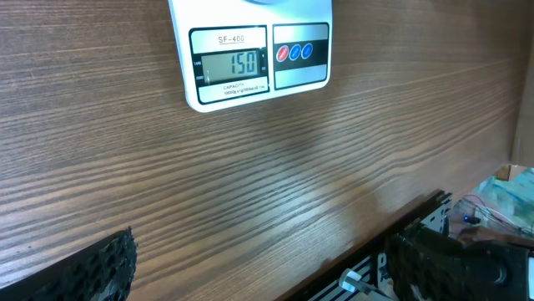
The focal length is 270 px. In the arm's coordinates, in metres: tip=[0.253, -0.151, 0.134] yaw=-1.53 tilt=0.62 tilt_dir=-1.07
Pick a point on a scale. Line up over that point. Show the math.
Scale: at (254, 44)
Spot straight below the gripper: (167, 161)
Gap right in the image ≈ 0.070 m
Gap up in the image ≈ 0.093 m
Image right, in the arm's axes = (cos(yaw), sin(yaw)) = (cos(-1.53), sin(-1.53)) = (0.041, -0.999)
Image up, in the arm's axes = (-sin(yaw), cos(yaw)) = (0.999, 0.041)
Move = gap right × image right + gap up × image up = 0.070 × (0.041, -0.999) + 0.093 × (0.999, 0.041) = (0.096, -0.066) m
New position = tip + move = (0.253, -0.151) + (0.096, -0.066) = (0.349, -0.217) m
Distance to move = √(0.096² + (-0.066)²) = 0.116 m
Lined up before moving (within 0.02 m)? 0.116 ≥ 0.02, so no
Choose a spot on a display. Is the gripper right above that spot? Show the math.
Display: at (227, 66)
Spot straight below the gripper: (167, 161)
Gap right in the image ≈ 0.046 m
Gap up in the image ≈ 0.075 m
Image right, in the arm's axes = (cos(yaw), sin(yaw)) = (cos(-1.53), sin(-1.53)) = (0.041, -0.999)
Image up, in the arm's axes = (-sin(yaw), cos(yaw)) = (0.999, 0.041)
Move = gap right × image right + gap up × image up = 0.046 × (0.041, -0.999) + 0.075 × (0.999, 0.041) = (0.077, -0.043) m
New position = tip + move = (0.253, -0.151) + (0.077, -0.043) = (0.330, -0.194) m
Distance to move = √(0.077² + (-0.043)²) = 0.088 m
Lined up (within 0.02 m)? 0.088 ≥ 0.02, so no
